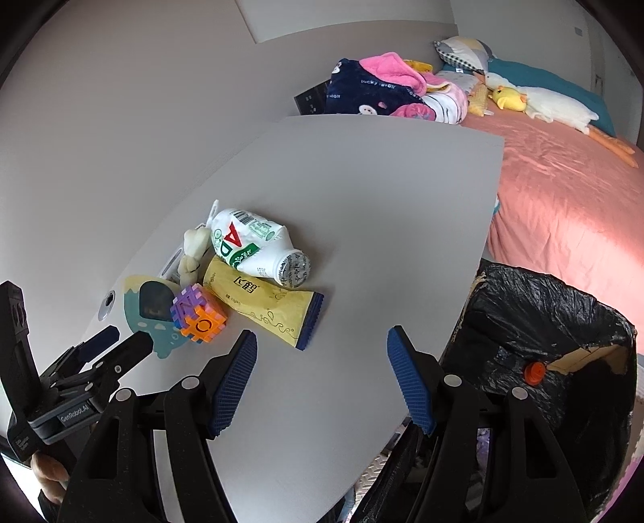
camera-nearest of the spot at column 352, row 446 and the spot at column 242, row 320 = the spot at column 352, row 446
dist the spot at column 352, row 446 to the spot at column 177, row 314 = 7.3 inches
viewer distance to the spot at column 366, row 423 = 5.7 inches
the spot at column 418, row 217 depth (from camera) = 9.1 inches
